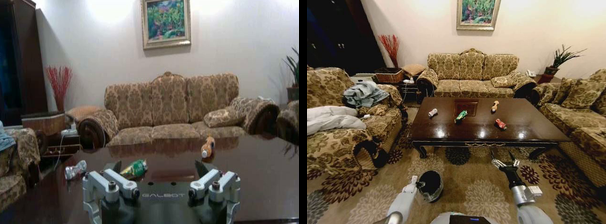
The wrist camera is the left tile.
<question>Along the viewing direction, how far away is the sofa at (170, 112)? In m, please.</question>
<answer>2.31 m</answer>
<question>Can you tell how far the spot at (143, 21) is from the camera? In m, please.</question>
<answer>2.56 m</answer>
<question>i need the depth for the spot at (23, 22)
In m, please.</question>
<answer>2.37 m</answer>
